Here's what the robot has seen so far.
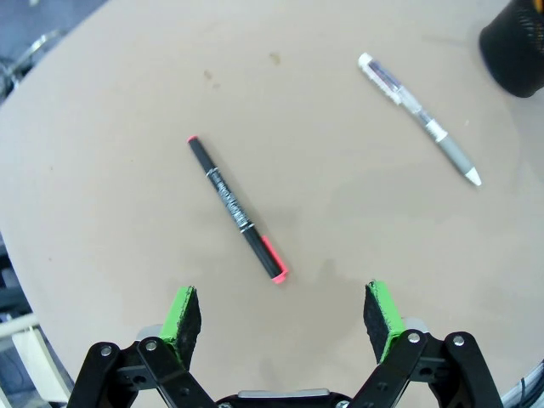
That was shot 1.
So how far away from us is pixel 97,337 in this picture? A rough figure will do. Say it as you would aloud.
twenty-six centimetres
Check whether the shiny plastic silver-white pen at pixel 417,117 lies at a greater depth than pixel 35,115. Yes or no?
no
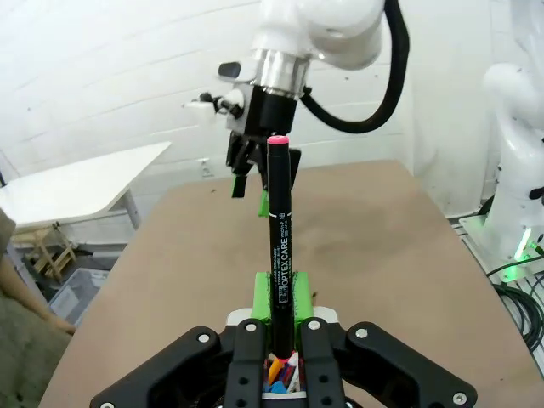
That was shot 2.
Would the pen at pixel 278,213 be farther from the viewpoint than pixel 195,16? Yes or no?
no
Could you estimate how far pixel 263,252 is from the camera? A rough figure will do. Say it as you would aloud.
forty-five centimetres
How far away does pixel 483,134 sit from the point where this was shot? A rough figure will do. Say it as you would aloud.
one hundred forty-one centimetres
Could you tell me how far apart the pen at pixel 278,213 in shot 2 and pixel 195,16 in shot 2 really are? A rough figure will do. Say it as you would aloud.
one hundred forty-four centimetres
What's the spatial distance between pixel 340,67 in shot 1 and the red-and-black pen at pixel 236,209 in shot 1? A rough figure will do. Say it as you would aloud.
fourteen centimetres
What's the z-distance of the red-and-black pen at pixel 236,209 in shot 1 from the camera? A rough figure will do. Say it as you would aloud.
twenty-three centimetres
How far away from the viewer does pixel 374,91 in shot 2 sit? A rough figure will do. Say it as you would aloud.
one hundred forty centimetres
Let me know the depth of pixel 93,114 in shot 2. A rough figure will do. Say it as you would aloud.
one hundred forty-six centimetres
